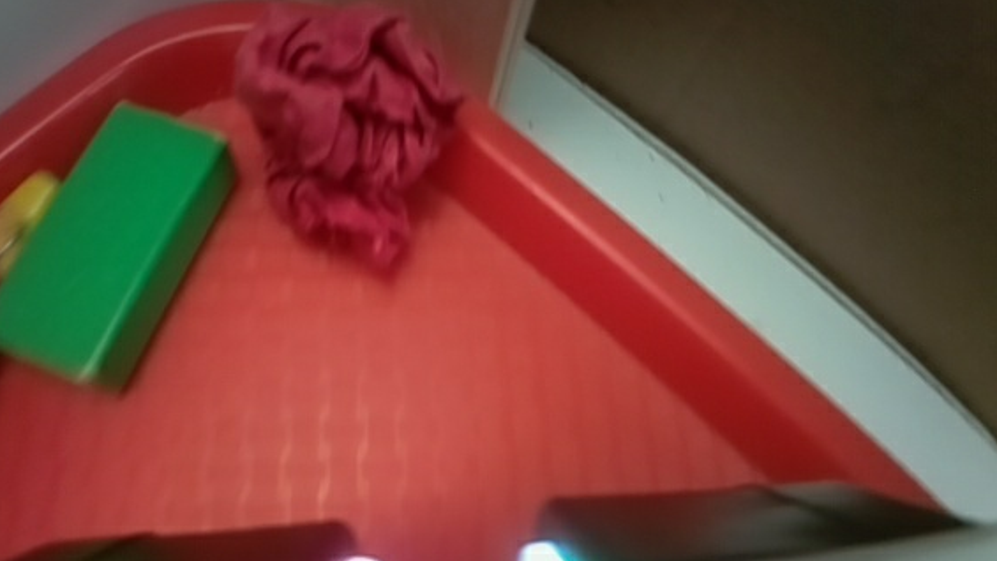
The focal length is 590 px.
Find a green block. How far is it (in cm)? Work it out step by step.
Location: (87, 293)
Endpoints: (50, 210), (178, 280)
Apparent size = √((178 - 50)² + (280 - 210)²) = 146 px
Actual size ≈ 3.1 cm
Depth = focal length · actual size / apparent size = 590 · 3.1 / 146 = 12.5 cm
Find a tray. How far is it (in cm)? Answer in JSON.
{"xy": [537, 360], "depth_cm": 14.0}
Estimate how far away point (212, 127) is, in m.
0.146
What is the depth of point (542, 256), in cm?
14.1
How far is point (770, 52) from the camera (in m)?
0.127
